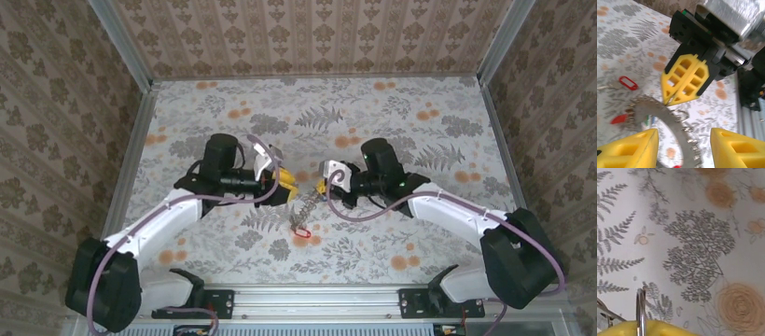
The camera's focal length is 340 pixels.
lens-to-pixel <667, 170> distance ... 312 millimetres
pixel <705, 318> depth from viewpoint ... 256 millimetres
camera depth of pixel <610, 260> ... 255 millimetres
